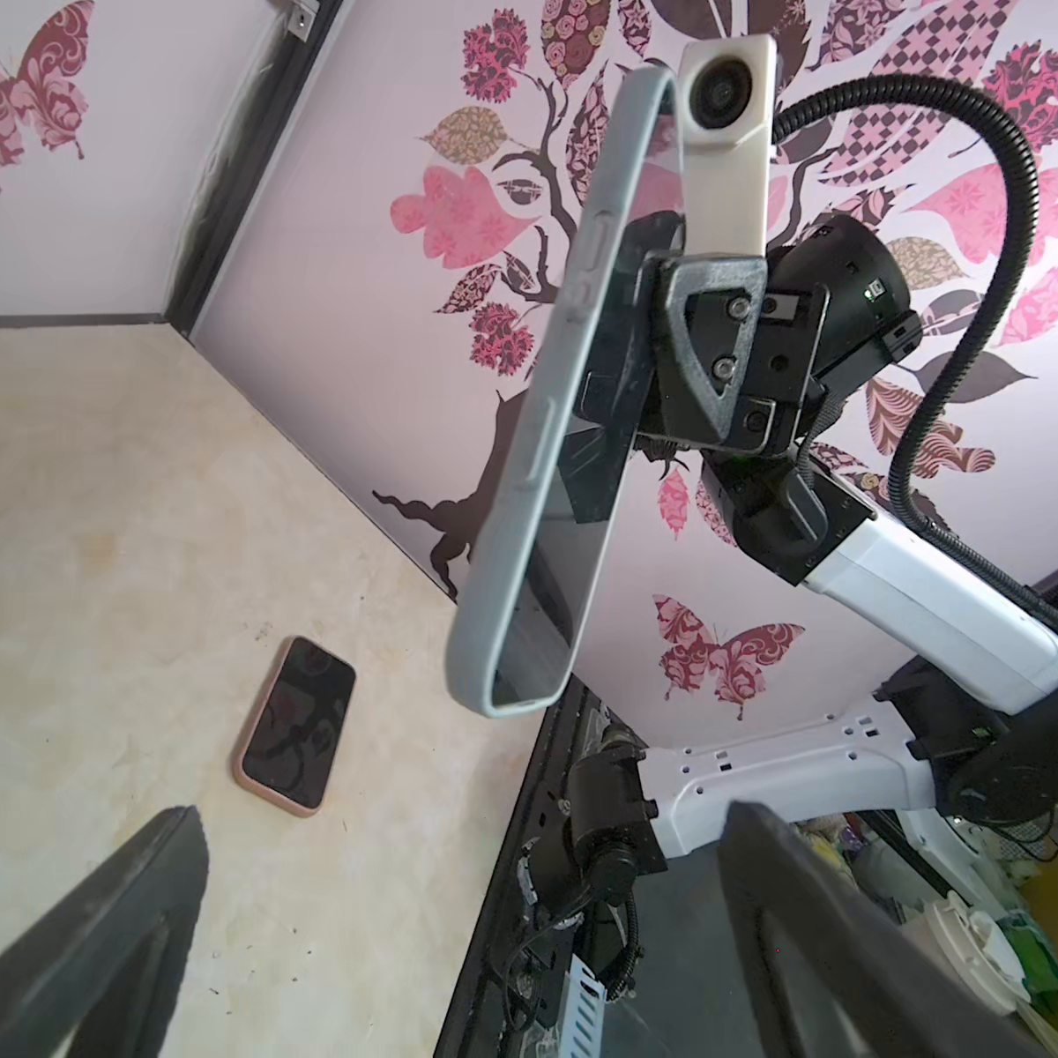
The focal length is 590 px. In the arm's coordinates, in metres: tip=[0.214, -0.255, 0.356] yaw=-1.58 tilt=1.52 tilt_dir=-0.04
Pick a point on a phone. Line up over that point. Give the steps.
Phone: at (288, 743)
Going straight down, the gripper lands: below the picture
Error right in the picture: about 0.055 m
Error up in the picture: about 0.269 m
Picture right, in the arm's axes = (cos(yaw), sin(yaw)) = (cos(-1.58), sin(-1.58)) = (-0.009, -1.000)
Picture up, in the arm's axes = (-sin(yaw), cos(yaw)) = (1.000, -0.009)
Move = error right * picture right + error up * picture up = 0.055 * (-0.009, -1.000) + 0.269 * (1.000, -0.009) = (0.269, -0.057) m
Target = tip + move = (0.214, -0.255) + (0.269, -0.057) = (0.483, -0.312) m
Distance to move = sqrt(0.269^2 + (-0.057)^2) = 0.275 m
Lined up already (within 0.02 m)? 0.275 >= 0.02, so no
